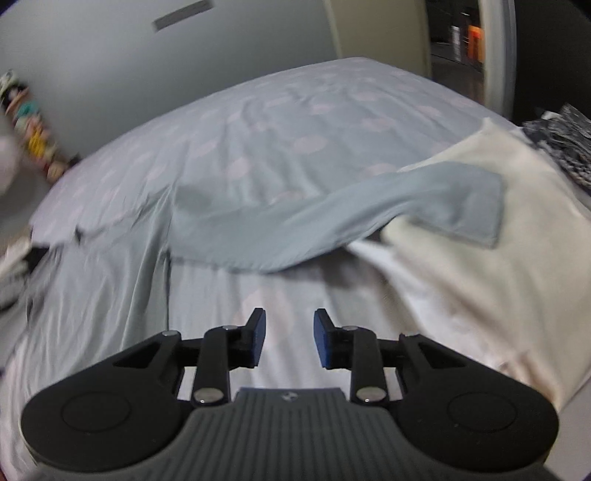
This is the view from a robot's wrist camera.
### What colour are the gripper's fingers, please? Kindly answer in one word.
Black

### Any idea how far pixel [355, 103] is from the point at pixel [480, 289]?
about 63.6 cm

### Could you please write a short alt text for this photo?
A black two-fingered gripper faces a bed with a spotted sheet and several rumpled fabrics lying on it.

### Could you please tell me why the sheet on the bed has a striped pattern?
The sheet actually has a pattern of pale spots rather than stripes.

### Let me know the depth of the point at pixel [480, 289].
about 14.6 cm

